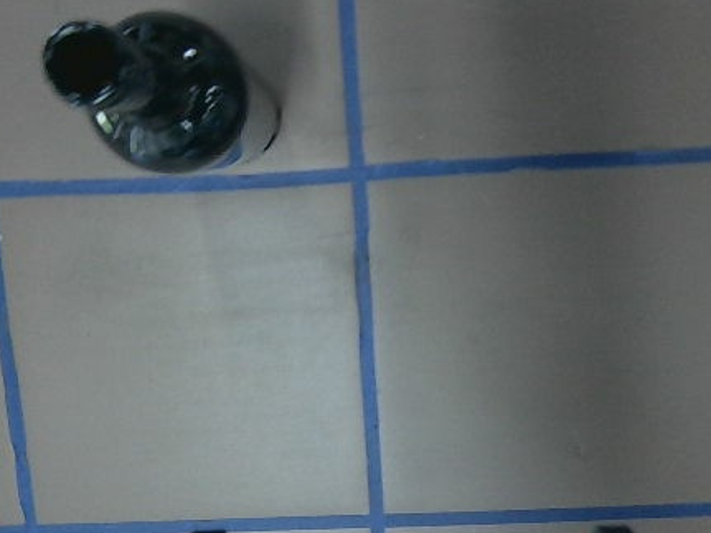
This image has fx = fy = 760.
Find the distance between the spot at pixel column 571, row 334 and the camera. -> 19.7 inches
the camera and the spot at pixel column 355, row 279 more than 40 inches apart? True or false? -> false
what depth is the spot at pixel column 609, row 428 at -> 20.0 inches
